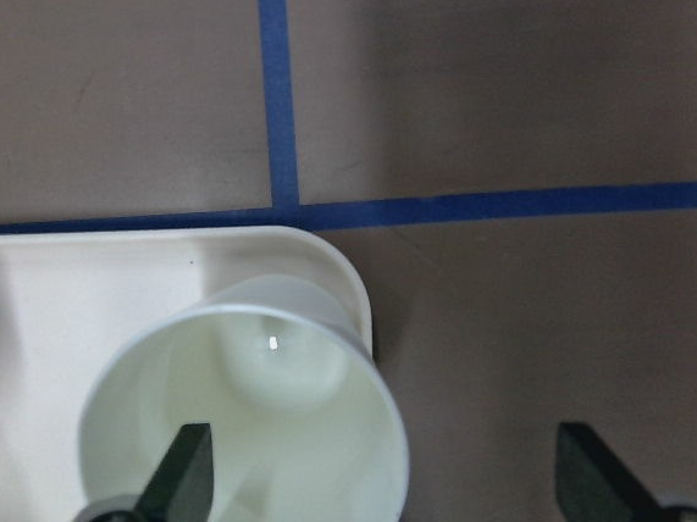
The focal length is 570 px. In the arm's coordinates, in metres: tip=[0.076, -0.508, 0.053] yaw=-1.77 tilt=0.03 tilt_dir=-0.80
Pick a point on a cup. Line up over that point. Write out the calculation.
Cup: pixel (245, 406)
Where the gripper would land: (377, 367)
Gap right in the image ≈ -0.050 m
Gap up in the image ≈ -0.013 m
Image right, in the arm's axes = (cos(yaw), sin(yaw)) = (cos(-1.77), sin(-1.77)) = (-0.198, -0.980)
Image up, in the arm's axes = (-sin(yaw), cos(yaw)) = (0.980, -0.198)
Move = gap right × image right + gap up × image up = -0.050 × (-0.198, -0.980) + (-0.013) × (0.980, -0.198) = (-0.003, 0.052) m
Goal = tip + move = (0.076, -0.508) + (-0.003, 0.052) = (0.073, -0.456) m
Length of the move = √((-0.003)² + 0.052²) = 0.052 m
Lined up before moving (within 0.02 m)? 0.052 ≥ 0.02, so no
